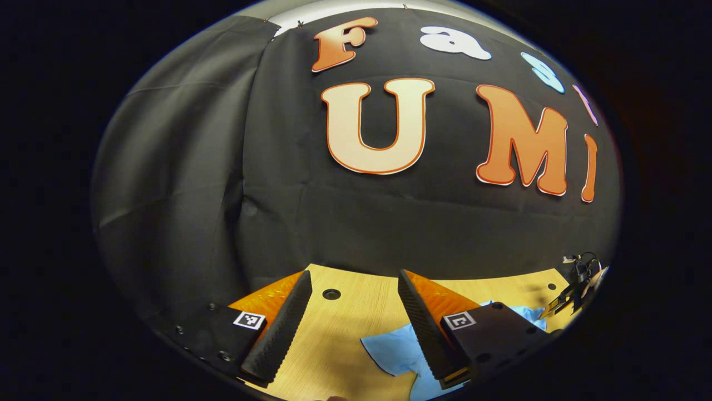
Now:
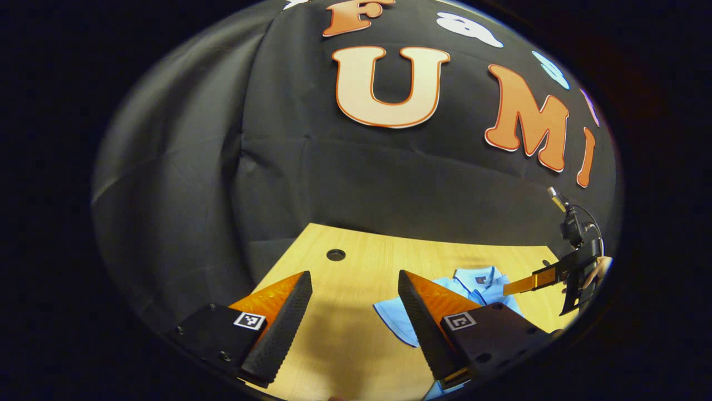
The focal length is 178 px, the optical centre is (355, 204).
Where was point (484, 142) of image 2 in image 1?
[476, 180]
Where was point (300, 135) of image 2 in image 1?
[297, 182]
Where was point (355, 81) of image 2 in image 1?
[344, 125]
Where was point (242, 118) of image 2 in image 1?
[242, 164]
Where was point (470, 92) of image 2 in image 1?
[460, 125]
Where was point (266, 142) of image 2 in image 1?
[265, 188]
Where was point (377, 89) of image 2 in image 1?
[365, 133]
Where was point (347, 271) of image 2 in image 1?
[341, 309]
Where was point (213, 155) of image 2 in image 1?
[217, 200]
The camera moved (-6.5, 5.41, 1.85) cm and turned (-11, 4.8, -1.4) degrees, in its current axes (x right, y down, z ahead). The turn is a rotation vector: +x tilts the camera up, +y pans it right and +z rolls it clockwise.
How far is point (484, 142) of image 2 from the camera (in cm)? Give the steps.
In image 1: (476, 180)
Lens distortion: too large to triangulate
Depth by eye ≈ 36.5 cm
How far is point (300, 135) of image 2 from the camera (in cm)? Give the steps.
In image 1: (297, 182)
Lens distortion: too large to triangulate
Depth by eye ≈ 52.1 cm
